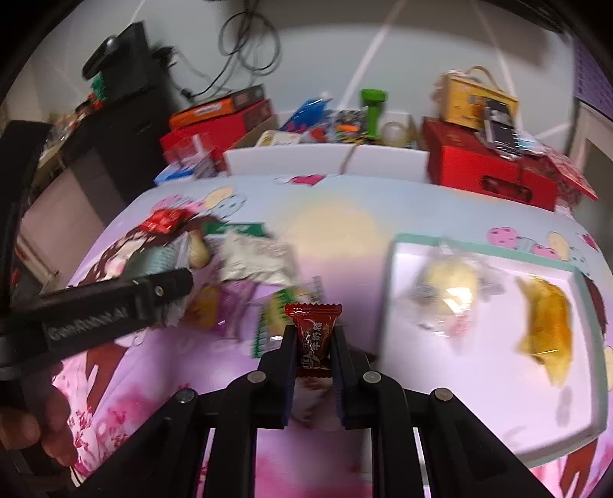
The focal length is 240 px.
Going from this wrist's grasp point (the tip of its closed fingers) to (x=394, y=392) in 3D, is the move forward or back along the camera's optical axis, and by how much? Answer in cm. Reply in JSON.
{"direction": "back", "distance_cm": 6.4}

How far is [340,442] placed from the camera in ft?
0.476

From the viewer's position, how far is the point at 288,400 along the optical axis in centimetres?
7.1

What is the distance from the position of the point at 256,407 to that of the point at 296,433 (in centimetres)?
12.2

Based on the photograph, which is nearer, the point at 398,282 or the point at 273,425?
the point at 273,425

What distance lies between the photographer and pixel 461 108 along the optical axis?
0.389 metres

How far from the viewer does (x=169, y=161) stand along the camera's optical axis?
50.5 centimetres

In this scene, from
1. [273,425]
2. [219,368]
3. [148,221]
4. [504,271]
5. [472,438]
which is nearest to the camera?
[472,438]

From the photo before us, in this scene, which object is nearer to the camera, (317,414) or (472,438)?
(472,438)

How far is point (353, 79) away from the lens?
496 mm

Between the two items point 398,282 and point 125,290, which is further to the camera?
point 398,282

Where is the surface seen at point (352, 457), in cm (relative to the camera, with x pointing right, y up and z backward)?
(3.2, -14.2, -13.5)

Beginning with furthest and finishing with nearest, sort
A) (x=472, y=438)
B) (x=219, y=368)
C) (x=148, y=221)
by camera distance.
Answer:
(x=148, y=221)
(x=219, y=368)
(x=472, y=438)

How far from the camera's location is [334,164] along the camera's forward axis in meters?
0.406

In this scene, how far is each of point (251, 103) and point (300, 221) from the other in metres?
0.495

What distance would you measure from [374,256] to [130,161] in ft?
2.363

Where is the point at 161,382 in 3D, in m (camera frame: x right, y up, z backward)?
(-0.152, -0.115, -0.186)

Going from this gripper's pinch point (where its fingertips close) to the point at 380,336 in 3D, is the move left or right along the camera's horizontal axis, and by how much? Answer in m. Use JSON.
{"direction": "right", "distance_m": 0.062}

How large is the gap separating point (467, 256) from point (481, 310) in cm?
6.0

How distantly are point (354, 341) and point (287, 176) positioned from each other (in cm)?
31.4

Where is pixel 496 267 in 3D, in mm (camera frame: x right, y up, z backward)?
(222, 3, -218)

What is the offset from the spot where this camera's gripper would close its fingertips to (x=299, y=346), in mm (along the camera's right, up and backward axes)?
(-7, -1, 18)

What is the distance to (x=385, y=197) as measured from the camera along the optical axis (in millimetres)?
329

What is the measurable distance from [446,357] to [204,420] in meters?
0.194

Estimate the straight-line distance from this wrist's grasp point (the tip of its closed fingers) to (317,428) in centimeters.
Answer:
9.0

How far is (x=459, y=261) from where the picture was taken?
184 mm

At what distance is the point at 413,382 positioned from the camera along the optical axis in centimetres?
16.6
